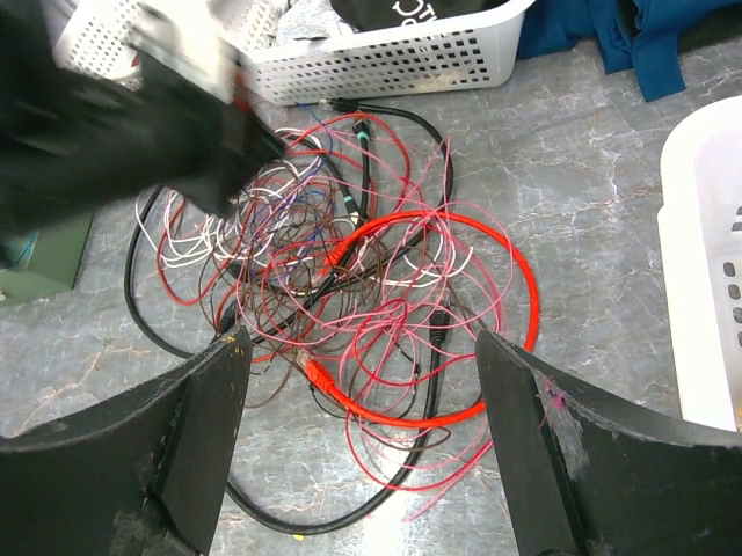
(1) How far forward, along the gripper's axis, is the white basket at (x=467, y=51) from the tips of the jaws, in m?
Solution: approx. 0.301 m
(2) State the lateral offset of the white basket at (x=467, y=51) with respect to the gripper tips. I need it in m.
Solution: right: 0.085 m
